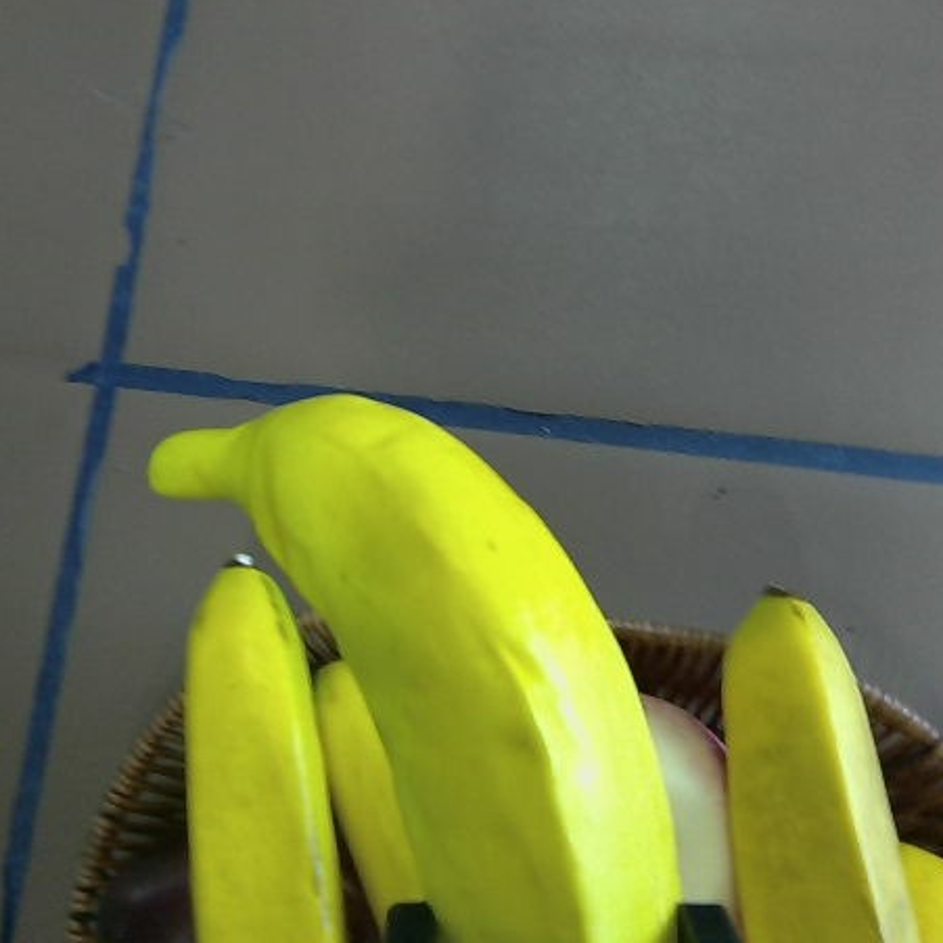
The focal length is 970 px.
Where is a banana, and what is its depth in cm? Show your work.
Pixel: (473, 634)
Endpoints: (374, 717), (584, 584)
Apparent span = √((584 - 374)² + (717 - 584)²) = 249 px
Real span ≈ 3.6 cm
Distance = focal length · real span / apparent span = 970 · 3.6 / 249 = 14.0 cm
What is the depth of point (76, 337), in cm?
39.4
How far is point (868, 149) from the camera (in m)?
0.370
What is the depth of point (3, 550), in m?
0.383
